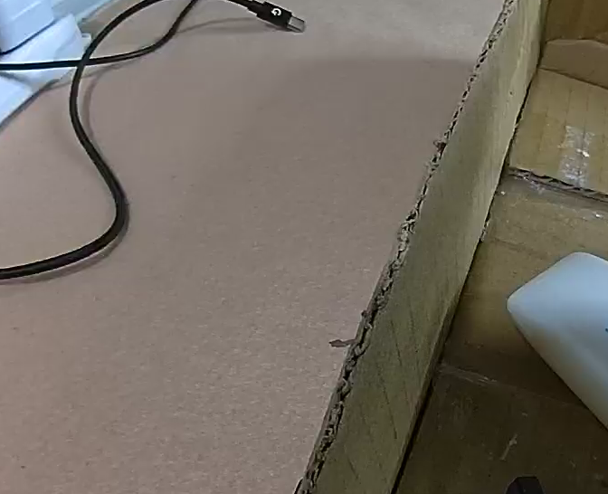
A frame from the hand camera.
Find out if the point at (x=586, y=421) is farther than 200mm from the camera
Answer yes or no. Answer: no
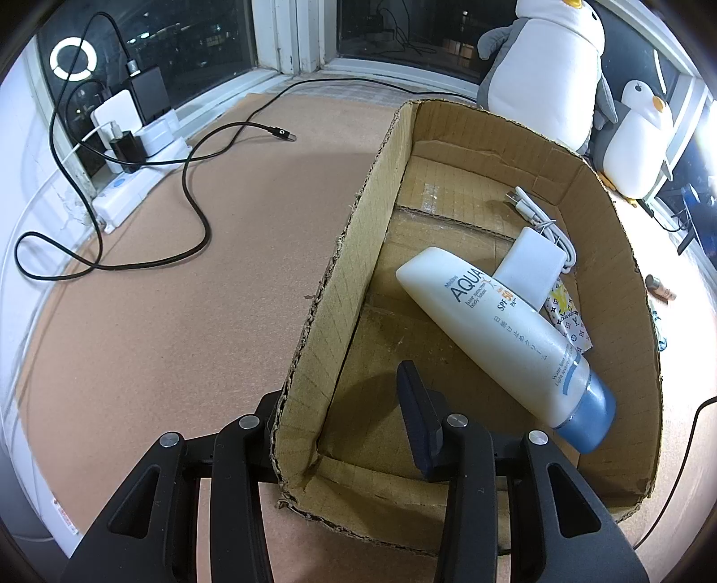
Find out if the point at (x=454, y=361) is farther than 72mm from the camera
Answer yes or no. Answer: yes
